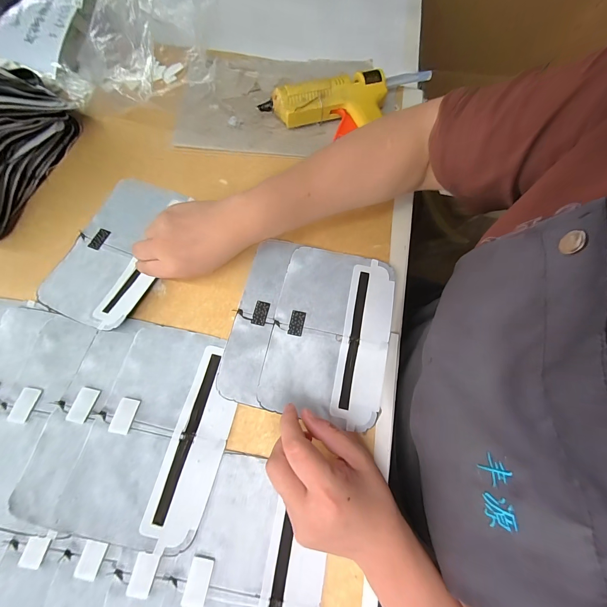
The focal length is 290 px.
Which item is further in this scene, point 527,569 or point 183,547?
point 183,547

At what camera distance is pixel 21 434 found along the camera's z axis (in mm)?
283

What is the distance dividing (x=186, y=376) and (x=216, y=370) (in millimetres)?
32

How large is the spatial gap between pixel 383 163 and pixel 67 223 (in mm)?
394

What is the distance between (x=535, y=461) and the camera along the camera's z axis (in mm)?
159

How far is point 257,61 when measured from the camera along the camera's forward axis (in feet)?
1.47

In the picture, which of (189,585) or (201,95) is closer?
(189,585)

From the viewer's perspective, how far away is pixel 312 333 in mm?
322

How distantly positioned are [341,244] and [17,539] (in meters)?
0.43

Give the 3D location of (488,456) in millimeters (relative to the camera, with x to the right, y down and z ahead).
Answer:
(116, 96, 178)

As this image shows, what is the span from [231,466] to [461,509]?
199 mm

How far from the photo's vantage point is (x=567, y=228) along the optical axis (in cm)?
18.0

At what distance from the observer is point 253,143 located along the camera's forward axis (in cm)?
40.3

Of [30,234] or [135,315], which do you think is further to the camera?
[30,234]

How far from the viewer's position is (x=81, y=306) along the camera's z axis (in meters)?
0.33

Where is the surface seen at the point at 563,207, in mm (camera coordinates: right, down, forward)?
(175, -64, 192)

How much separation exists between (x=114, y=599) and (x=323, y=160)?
431 millimetres

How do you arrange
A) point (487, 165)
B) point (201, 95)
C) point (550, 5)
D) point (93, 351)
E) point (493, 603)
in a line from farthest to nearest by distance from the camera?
point (550, 5) → point (201, 95) → point (93, 351) → point (487, 165) → point (493, 603)

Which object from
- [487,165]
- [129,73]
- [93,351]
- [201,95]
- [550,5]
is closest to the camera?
[487,165]

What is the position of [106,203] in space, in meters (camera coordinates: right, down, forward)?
(-0.258, -0.131, 0.374)

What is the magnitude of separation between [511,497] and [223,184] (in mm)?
423

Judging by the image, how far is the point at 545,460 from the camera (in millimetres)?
156

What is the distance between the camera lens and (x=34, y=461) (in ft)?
0.90
